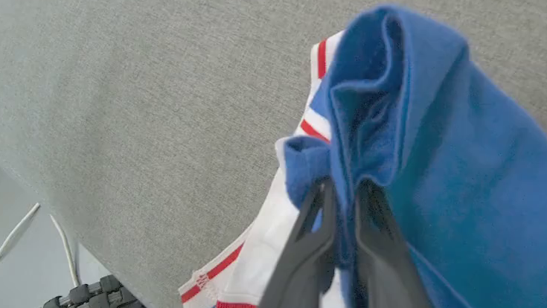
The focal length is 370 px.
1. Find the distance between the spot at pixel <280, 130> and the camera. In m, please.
Around 0.214 meters.
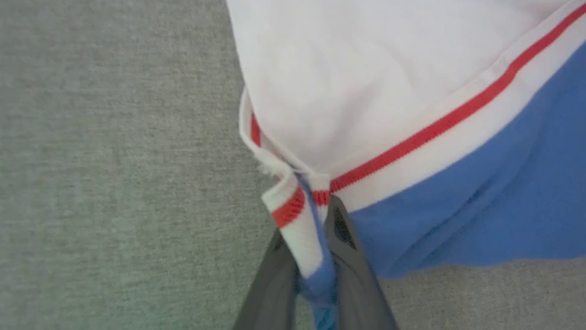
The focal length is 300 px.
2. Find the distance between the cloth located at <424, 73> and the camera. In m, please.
Around 0.112 meters.
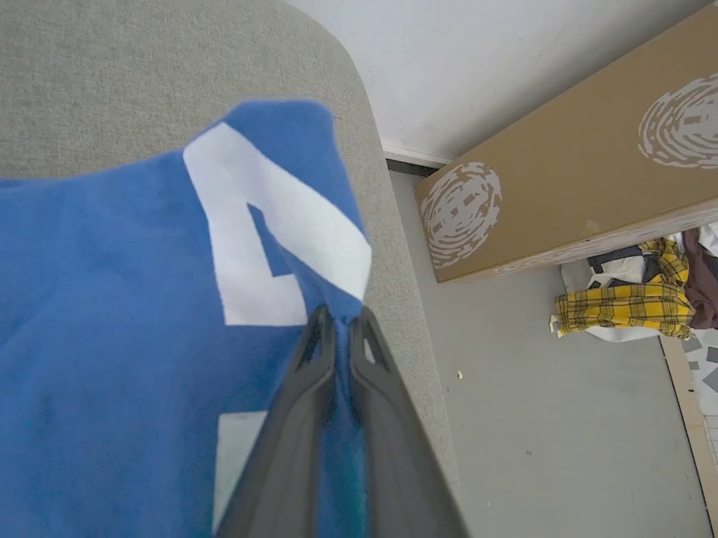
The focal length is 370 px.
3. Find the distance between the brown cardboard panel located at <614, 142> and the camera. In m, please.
Around 0.559 meters.
